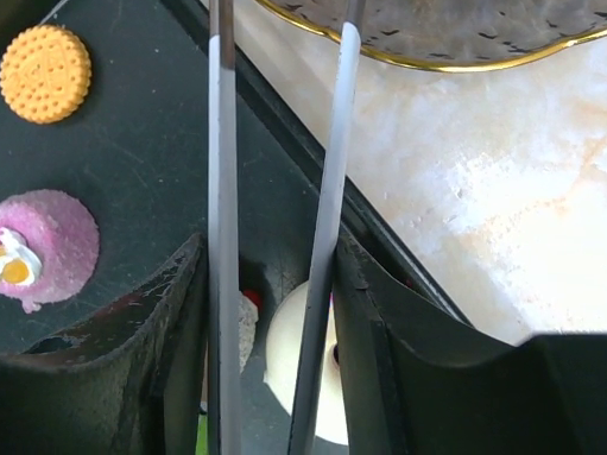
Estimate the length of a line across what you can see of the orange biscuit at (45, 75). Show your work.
Real span ≈ 4.9 cm
Opposite edges: (45, 24), (45, 124)
Apparent span = 124 − 24 = 100 px
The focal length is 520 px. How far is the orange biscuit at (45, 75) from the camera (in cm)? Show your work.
Depth = focal length × real span ÷ apparent span = 520 × 4.9 ÷ 100 = 25.5 cm
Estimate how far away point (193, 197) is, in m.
0.25
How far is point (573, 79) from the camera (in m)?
0.22
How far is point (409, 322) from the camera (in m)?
0.08
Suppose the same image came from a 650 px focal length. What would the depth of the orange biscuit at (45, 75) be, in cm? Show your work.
Depth = focal length × real span ÷ apparent span = 650 × 4.9 ÷ 100 = 31.9 cm
